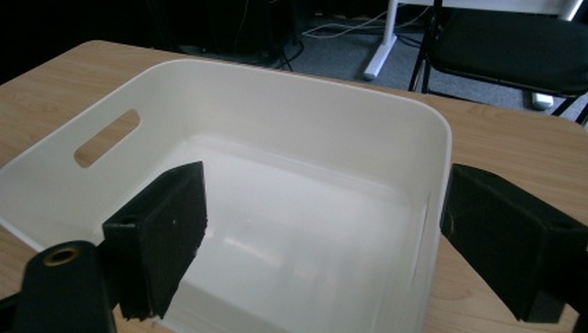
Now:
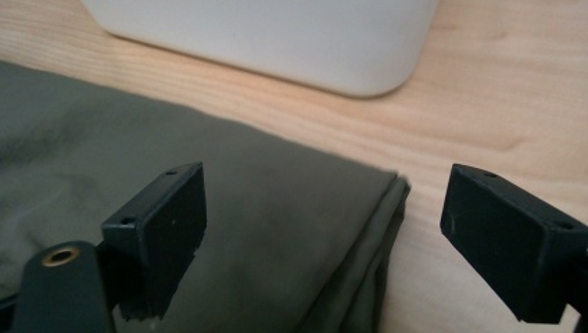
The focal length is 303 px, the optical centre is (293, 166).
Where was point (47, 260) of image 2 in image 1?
on the gripper
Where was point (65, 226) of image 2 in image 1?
out of view
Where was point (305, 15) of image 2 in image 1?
out of view
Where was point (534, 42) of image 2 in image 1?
[498, 308]
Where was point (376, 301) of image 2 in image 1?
out of view
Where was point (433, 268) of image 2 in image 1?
out of view
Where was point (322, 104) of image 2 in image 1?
out of view
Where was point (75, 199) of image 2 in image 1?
out of view
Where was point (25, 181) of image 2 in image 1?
out of view
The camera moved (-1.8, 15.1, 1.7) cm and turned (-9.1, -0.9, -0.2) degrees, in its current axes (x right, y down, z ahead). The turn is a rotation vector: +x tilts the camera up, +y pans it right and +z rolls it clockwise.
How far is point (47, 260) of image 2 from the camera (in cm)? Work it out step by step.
Same point in image 1: it moves with the camera, so can't triangulate
Depth by eye ~ 5.9 cm
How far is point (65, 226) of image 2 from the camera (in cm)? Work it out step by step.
Same point in image 1: out of view, so can't triangulate
Depth by eye ~ 13.7 cm
